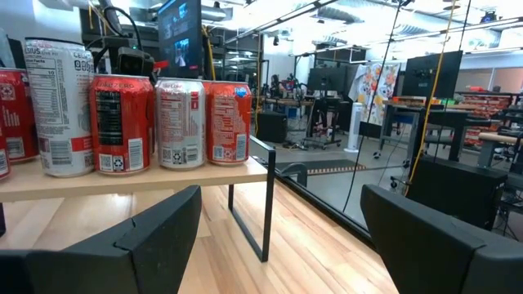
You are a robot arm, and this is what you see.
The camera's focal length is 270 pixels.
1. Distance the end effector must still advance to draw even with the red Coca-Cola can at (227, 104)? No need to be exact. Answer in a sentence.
The along-axis distance from the fingertips to the red Coca-Cola can at (227, 104) works out to 27 cm.
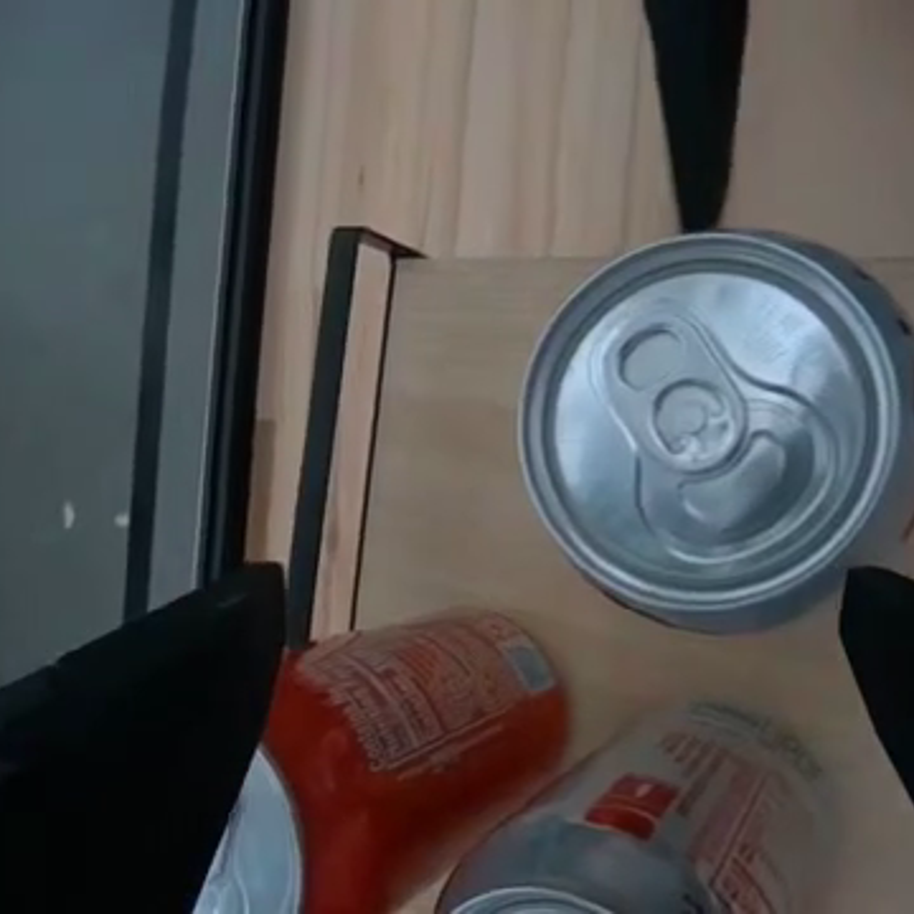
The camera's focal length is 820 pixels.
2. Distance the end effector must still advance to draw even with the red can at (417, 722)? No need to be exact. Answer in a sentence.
The along-axis distance from the fingertips to the red can at (417, 722) works out to 5 cm.
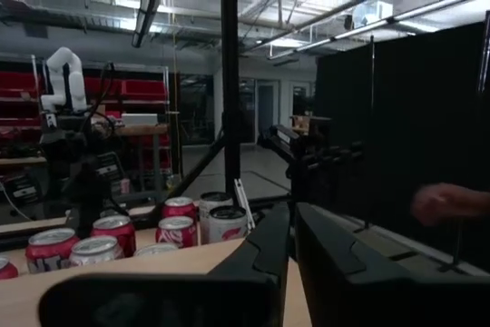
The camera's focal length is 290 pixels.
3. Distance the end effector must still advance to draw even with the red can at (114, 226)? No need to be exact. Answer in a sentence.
The along-axis distance from the fingertips to the red can at (114, 226) works out to 30 cm.
